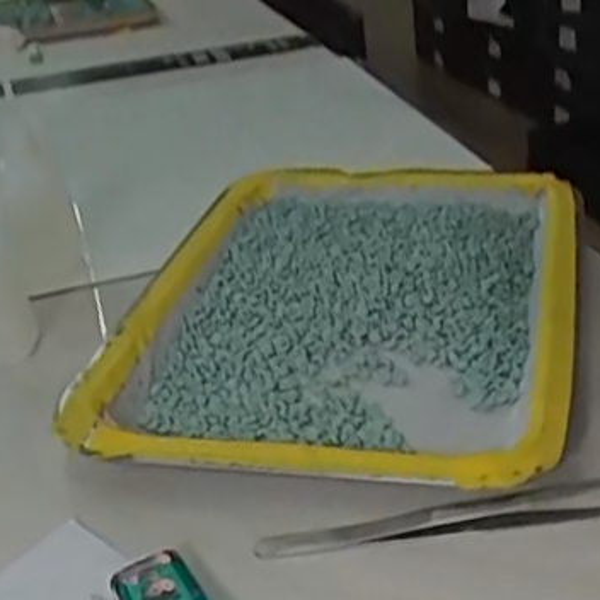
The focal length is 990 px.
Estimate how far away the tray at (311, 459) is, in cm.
44.6
